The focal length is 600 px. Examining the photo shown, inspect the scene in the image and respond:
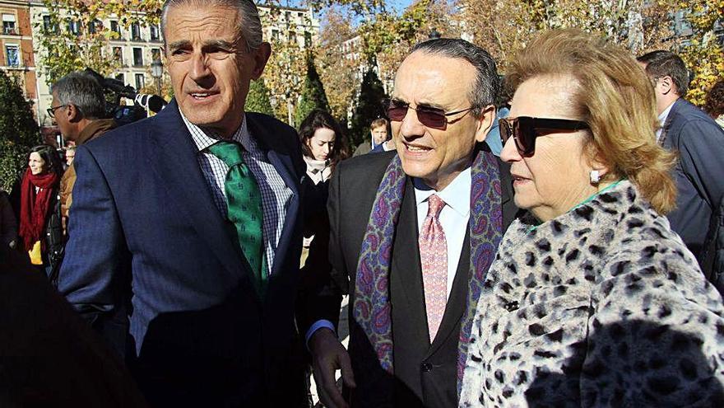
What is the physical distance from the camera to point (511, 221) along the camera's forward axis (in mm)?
2328

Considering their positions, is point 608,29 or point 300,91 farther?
point 300,91

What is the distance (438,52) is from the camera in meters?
2.34

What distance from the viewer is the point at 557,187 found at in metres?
1.84

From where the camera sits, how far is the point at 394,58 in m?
21.0

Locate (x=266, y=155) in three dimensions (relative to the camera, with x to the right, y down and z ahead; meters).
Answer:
(-0.38, -0.19, 2.39)

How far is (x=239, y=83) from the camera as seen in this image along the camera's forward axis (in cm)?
222

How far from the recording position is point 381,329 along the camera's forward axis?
2244 mm

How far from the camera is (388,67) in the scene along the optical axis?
80.8 ft

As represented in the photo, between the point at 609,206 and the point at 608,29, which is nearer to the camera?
the point at 609,206

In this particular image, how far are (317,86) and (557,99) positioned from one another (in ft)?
62.5

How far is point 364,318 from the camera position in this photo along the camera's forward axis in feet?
7.54

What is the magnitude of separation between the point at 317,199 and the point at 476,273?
2.71ft

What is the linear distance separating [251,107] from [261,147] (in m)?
24.5

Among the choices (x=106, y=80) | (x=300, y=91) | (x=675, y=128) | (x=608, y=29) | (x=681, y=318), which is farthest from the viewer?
(x=300, y=91)

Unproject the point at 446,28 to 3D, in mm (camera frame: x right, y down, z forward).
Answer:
(3345, -6951, 23656)

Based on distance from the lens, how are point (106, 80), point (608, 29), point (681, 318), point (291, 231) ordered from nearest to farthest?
point (681, 318)
point (291, 231)
point (106, 80)
point (608, 29)

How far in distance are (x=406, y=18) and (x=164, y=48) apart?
10879 millimetres

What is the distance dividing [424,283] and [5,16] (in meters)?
70.9

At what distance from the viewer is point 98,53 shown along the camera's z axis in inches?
832

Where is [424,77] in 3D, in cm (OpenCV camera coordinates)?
(24, -49, 233)

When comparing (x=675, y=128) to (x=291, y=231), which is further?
(x=675, y=128)

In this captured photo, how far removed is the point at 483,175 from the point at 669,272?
102 cm
